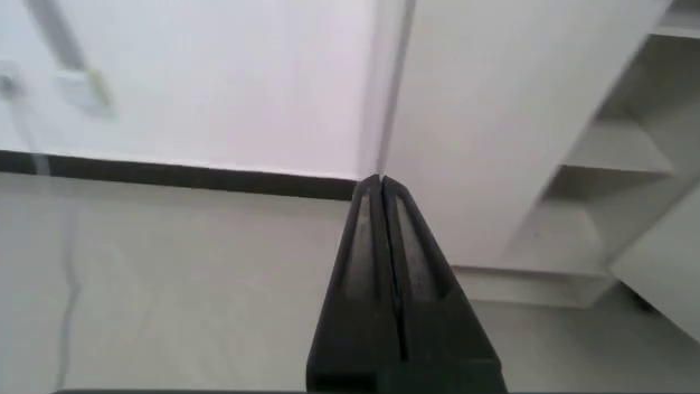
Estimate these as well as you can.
Depth-wise, of the point at [476, 92] and the point at [93, 259], the nearer is the point at [476, 92].
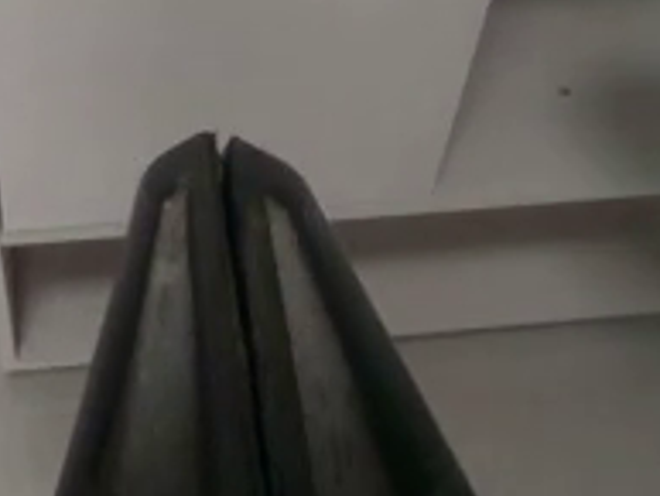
Depth-wise, of the point at [347, 189] and the point at [42, 5], the nearer is the point at [42, 5].
